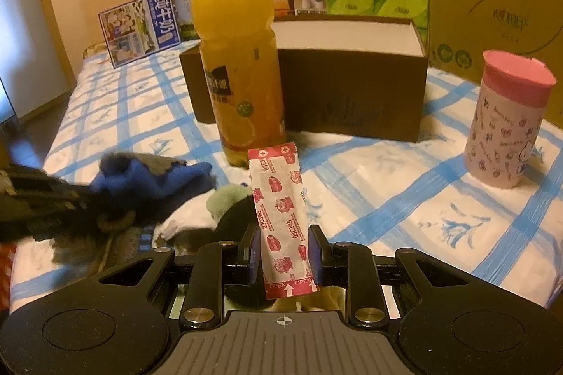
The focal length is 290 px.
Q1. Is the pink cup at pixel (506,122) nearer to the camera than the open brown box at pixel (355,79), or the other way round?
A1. The pink cup is the nearer one.

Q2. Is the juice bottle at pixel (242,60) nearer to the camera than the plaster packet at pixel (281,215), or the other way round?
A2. The plaster packet is the nearer one.

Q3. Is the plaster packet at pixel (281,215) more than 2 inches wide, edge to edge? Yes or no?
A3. no

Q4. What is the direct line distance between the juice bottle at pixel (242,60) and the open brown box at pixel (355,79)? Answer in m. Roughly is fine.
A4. I'd say 0.14 metres.

